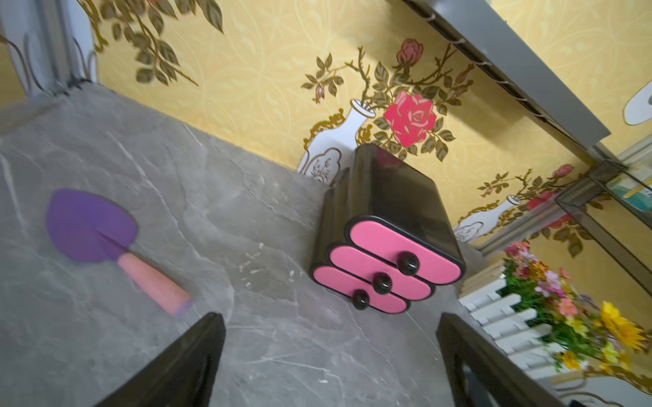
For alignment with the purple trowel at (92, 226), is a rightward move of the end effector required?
No.
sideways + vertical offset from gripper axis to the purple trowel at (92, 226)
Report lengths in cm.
30.0 centimetres to the left and 7.4 centimetres down.
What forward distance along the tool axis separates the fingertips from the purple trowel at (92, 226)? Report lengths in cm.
18.1 centimetres.
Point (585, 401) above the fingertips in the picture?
No.
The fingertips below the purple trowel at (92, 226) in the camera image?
Yes.
